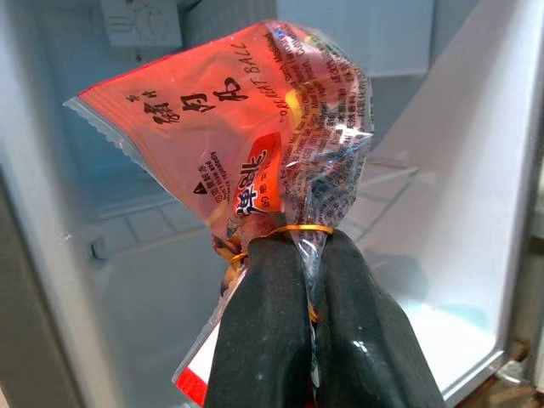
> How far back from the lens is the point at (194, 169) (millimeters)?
~112 mm
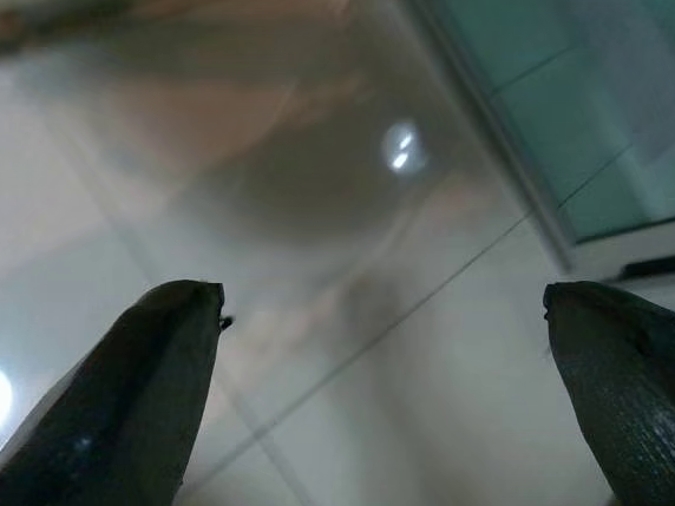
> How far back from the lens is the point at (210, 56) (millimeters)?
~830 mm
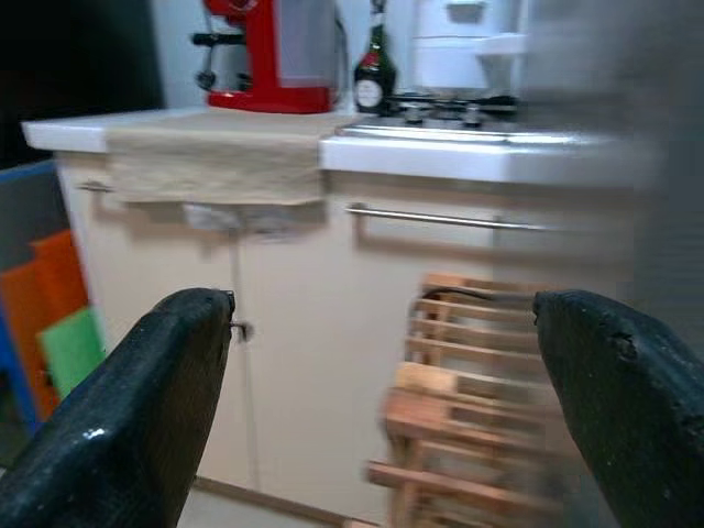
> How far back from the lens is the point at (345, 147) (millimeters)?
~520 mm
